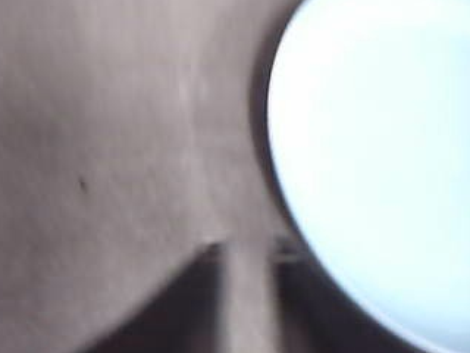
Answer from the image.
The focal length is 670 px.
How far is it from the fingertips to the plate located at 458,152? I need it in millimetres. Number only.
227
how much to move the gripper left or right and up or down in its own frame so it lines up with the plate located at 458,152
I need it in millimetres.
right by 105; down by 58
